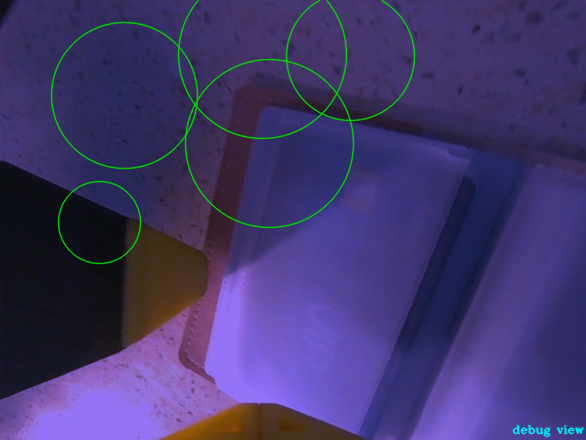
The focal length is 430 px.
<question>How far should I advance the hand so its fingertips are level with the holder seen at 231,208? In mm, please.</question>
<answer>approximately 68 mm</answer>
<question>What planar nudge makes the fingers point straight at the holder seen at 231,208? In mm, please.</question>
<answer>9 mm left; 27 mm up</answer>
